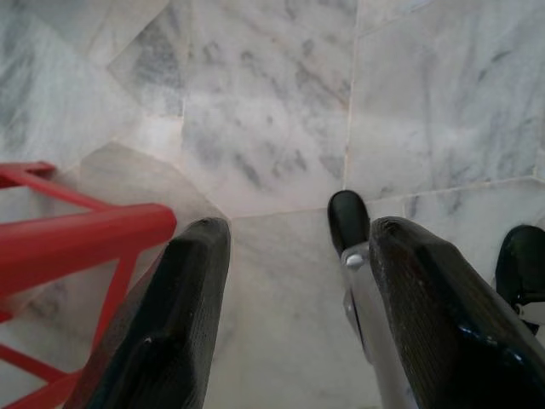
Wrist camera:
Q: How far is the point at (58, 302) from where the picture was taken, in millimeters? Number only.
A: 785
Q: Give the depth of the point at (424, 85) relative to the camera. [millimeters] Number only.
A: 622
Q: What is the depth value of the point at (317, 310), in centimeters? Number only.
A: 66.6
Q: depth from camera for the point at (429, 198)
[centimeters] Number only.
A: 62.9
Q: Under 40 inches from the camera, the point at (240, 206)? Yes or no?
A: Yes.
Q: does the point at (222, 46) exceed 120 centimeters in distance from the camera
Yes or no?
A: No.
